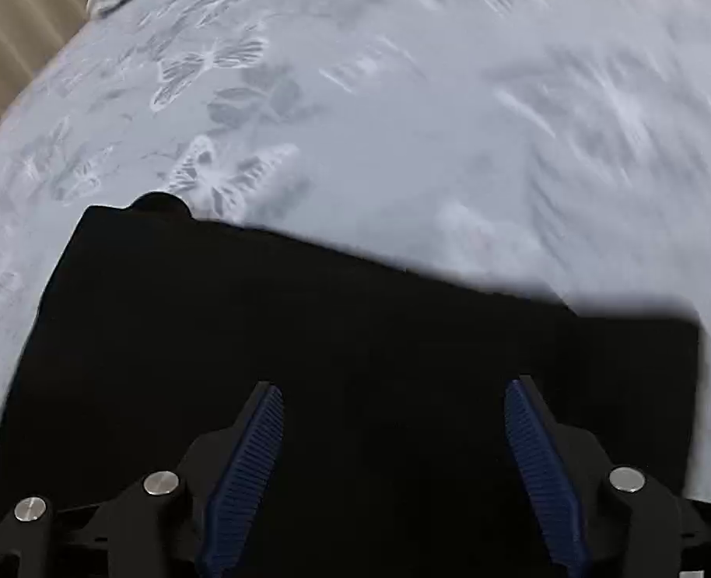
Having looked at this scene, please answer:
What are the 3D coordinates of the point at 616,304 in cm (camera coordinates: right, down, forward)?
(11.1, 0.8, 18.2)

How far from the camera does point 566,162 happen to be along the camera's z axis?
9.01 inches

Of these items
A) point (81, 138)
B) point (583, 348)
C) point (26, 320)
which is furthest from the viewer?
point (81, 138)

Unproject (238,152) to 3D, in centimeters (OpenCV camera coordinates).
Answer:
(-8.4, -9.6, 32.5)

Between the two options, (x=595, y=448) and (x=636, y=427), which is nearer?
(x=595, y=448)

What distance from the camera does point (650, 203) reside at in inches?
7.87

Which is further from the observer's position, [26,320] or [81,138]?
[81,138]

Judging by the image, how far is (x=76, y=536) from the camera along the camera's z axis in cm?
6.7

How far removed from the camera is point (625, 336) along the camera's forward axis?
0.150m

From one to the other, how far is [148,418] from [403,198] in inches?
6.64

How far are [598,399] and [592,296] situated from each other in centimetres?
6.0

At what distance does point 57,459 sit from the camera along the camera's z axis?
7.77 inches

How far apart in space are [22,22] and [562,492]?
181.6 cm

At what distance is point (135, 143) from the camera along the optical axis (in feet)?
1.285

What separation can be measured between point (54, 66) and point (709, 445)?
104.2 centimetres

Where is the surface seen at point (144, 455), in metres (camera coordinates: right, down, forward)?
(-0.094, 0.074, 0.188)

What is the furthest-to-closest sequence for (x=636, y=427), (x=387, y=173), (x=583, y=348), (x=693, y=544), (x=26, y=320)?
(x=26, y=320) > (x=387, y=173) > (x=583, y=348) > (x=636, y=427) > (x=693, y=544)

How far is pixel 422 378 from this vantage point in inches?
6.58

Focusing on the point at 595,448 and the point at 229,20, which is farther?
the point at 229,20

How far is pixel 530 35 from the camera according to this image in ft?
0.980

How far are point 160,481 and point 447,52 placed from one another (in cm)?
33.0

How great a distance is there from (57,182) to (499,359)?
1.495 ft

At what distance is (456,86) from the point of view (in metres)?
0.288
